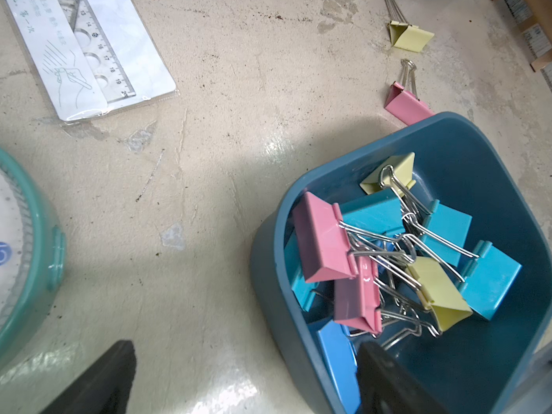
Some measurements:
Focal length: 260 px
For alignment with the yellow clip at (410, 37), would you move the gripper left or right? Return JSON.
Answer:
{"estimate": "right"}
For alignment with the teal-rimmed clock at (39, 236), would you move the gripper left or right? Return JSON.
Answer:
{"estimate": "left"}
For alignment with the pink clip at (406, 106), would you move the gripper left or right? Return JSON.
Answer:
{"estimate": "right"}
For alignment with the dark teal storage box at (467, 154), would you move the gripper left or right? Return JSON.
Answer:
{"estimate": "right"}
How far must you still advance to be level with the dark teal storage box at (467, 154), in cm? Return JSON.
Answer:
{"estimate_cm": 17.0}
how far up or down should you move the gripper, in its own frame, to line up on the pink clip at (406, 106), in cm? Return JSON. Use signs: + is up.
Answer:
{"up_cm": 5.1}
How far must the end effector move forward until its tips are level with the yellow clip at (410, 37), in cm? Return JSON.
Answer:
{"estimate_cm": 30.9}
Going 8cm along the direction the fingers point: short of the teal-rimmed clock at (39, 236) still? Return JSON.
Answer:
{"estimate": false}
